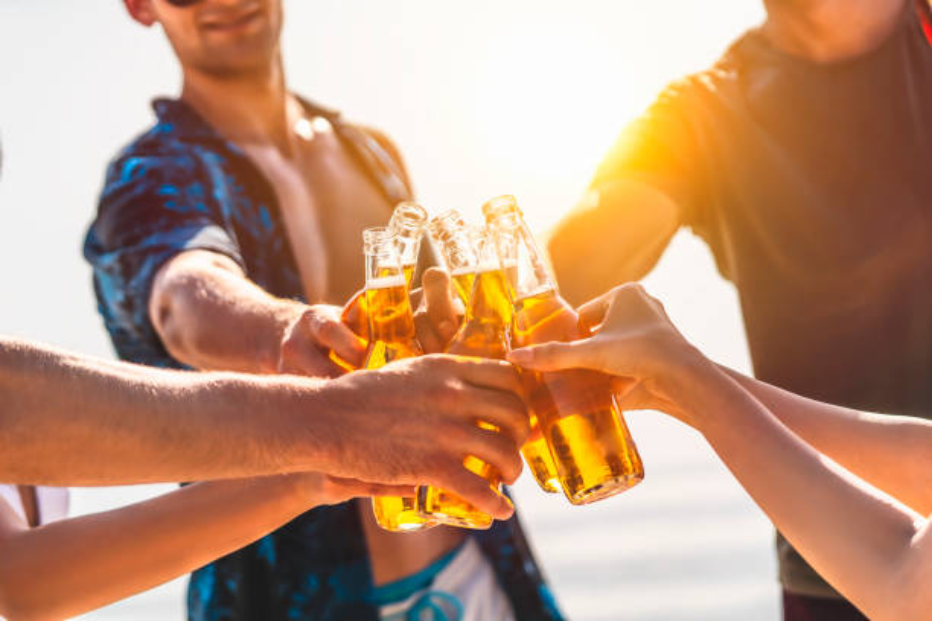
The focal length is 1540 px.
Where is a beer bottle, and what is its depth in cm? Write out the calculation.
Position in the image: (565, 391)
Edges: (498, 197), (608, 495)
Size in the image = √((608 - 498)² + (495 - 197)²) = 318 px
Actual size ≈ 22.3 cm
Depth = focal length · actual size / size in the image = 1540 · 22.3 / 318 = 108.0 cm
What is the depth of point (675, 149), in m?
1.441
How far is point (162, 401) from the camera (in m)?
1.047
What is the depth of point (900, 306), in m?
1.409
